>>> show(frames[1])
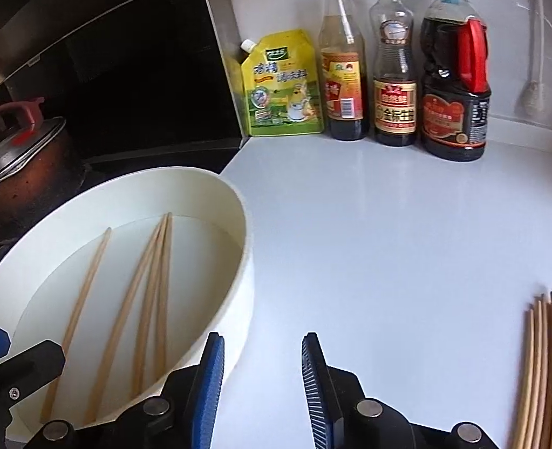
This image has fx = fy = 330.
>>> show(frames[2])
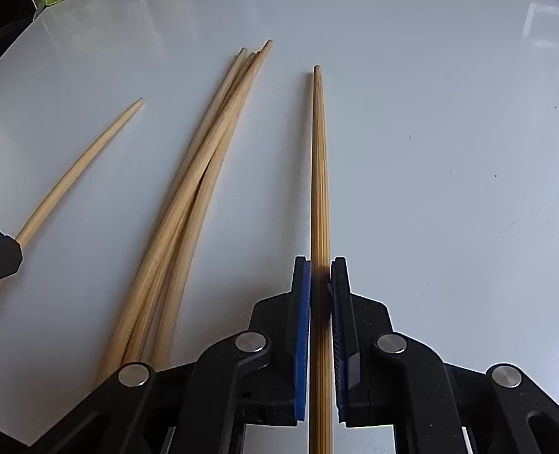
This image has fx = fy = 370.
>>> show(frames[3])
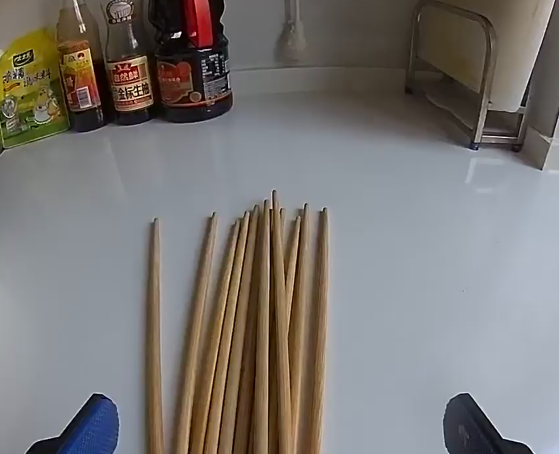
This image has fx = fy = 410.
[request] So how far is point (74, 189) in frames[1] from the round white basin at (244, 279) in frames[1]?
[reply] 0.329 metres
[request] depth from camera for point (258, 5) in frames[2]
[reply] 0.278 metres
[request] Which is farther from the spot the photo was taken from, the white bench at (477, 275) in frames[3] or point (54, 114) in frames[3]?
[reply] point (54, 114) in frames[3]
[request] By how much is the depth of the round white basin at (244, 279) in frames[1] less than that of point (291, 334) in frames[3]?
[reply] 0.047 metres
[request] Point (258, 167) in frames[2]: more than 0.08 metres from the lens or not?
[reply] yes
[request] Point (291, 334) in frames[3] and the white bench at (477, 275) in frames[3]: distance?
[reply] 0.153 metres
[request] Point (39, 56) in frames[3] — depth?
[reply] 0.511 metres
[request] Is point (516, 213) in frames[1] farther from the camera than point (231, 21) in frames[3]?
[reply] no
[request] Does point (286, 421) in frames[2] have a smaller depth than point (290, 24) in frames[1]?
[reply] yes
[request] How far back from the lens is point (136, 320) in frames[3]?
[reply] 0.254 metres
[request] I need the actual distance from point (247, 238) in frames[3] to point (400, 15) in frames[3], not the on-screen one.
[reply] 0.482 metres
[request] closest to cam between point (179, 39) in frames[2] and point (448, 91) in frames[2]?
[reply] point (448, 91) in frames[2]
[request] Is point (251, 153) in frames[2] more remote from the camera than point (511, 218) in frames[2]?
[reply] yes
